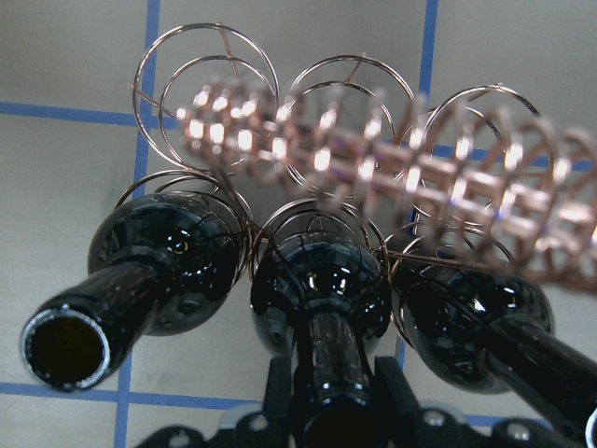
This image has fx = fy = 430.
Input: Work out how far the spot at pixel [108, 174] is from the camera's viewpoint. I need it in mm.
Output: 365 millimeters
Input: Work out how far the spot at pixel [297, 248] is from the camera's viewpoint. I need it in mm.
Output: 219 millimeters
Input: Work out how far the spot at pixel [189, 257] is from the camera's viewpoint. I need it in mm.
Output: 197 millimeters
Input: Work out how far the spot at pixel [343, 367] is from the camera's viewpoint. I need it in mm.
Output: 138 millimeters
